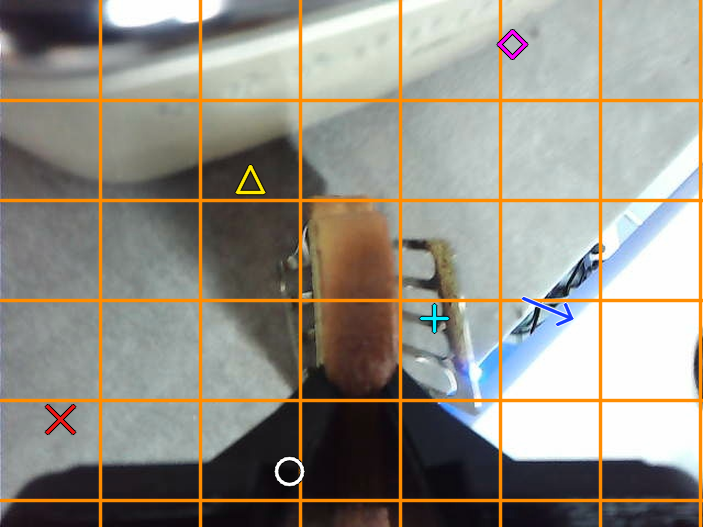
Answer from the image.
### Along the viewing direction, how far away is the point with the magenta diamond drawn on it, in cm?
28.7

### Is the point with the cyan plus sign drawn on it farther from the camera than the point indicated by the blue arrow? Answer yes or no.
no

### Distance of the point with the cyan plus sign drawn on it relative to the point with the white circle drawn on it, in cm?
16.5

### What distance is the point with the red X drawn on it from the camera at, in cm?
21.9

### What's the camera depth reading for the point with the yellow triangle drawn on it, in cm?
24.1

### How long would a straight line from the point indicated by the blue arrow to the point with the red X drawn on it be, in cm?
29.0

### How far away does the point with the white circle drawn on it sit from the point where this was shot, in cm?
7.6

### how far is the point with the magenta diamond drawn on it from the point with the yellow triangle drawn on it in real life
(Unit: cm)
17.0

